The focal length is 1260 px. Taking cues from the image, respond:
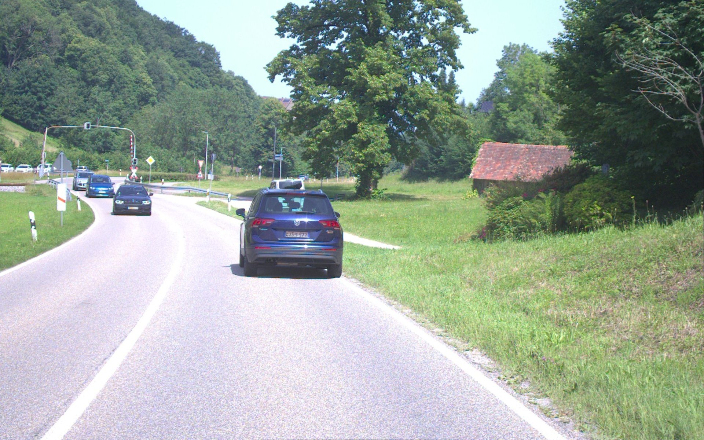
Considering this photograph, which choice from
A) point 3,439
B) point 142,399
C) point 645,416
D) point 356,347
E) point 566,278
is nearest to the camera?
point 3,439

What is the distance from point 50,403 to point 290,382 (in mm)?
2040

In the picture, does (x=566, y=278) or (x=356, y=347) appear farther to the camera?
(x=566, y=278)

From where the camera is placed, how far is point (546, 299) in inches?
588

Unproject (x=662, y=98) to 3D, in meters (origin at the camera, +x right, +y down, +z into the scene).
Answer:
(7.27, -2.72, 29.22)

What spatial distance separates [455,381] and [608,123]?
807 inches

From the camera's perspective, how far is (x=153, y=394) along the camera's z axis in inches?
378

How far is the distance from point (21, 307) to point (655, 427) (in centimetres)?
1053

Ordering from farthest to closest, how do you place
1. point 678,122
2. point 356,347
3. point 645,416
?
point 678,122, point 356,347, point 645,416

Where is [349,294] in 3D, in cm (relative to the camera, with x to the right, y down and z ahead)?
(1, 121, 1936)

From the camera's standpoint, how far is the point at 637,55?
27091 millimetres

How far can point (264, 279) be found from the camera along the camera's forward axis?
2230 centimetres

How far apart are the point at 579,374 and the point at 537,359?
0.98m

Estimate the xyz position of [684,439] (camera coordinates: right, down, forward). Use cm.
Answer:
(205, 136, 769)

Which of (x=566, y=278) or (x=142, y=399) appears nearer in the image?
(x=142, y=399)

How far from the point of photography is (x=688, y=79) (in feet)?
87.0

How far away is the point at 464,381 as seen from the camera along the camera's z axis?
10457mm

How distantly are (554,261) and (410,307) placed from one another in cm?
217

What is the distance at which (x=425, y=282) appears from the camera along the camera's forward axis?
19393 mm

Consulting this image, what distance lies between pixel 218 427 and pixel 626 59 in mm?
21337

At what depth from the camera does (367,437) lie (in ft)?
26.1

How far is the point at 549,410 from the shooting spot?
30.2 feet

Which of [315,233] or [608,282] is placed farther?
[315,233]
